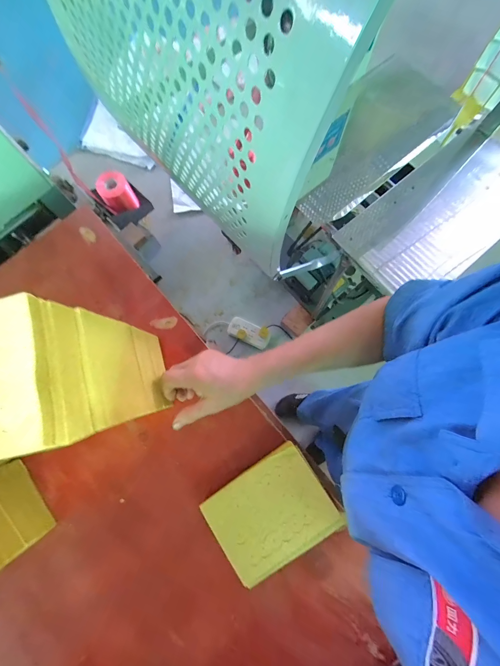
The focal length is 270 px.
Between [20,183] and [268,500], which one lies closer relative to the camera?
[268,500]

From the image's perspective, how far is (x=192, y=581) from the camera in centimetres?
38.7

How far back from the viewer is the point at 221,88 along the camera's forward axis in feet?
0.832

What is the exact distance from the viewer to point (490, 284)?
24.5cm

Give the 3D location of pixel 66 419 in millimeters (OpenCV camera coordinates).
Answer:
(-145, 68, 215)

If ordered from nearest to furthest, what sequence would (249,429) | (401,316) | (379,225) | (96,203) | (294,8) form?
(294,8) → (401,316) → (249,429) → (379,225) → (96,203)

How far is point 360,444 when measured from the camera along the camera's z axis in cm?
31.0

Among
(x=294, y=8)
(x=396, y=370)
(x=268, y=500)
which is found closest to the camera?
(x=294, y=8)

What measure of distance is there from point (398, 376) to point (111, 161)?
6.252 feet

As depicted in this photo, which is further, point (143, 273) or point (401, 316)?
point (143, 273)

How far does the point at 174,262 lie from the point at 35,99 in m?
1.104

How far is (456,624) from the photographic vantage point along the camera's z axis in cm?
16.1

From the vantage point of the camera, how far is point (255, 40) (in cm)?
20.8

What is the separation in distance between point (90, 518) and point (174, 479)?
5.42 inches

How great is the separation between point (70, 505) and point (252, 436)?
0.298 meters

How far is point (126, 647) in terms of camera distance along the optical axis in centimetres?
36.6

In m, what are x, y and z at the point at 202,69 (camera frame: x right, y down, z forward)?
(-0.044, -0.248, 0.257)

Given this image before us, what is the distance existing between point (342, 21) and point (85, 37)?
0.331 metres

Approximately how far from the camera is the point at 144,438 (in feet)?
1.401

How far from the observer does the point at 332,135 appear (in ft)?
2.827

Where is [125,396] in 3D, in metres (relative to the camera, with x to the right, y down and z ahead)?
(-0.137, 0.070, 0.299)

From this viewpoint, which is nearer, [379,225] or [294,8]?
[294,8]

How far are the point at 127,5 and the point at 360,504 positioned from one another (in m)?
0.545
